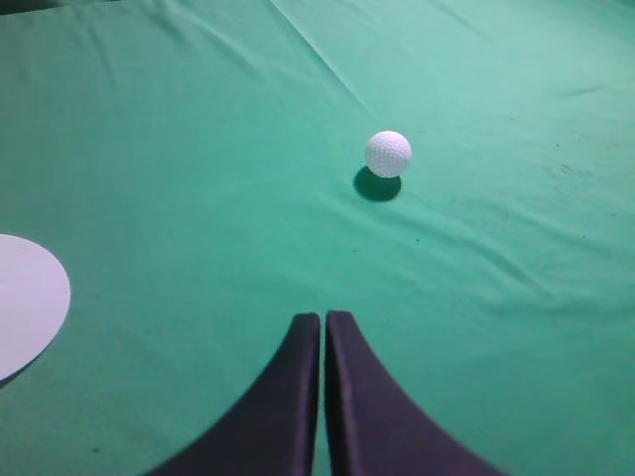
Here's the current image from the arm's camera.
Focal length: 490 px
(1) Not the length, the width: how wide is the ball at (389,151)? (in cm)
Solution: ~3.7 cm
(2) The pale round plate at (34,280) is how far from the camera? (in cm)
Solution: ~32.9 cm
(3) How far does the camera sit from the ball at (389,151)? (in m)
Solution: ~0.405 m
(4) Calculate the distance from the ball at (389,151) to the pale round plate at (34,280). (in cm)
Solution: ~27.8 cm
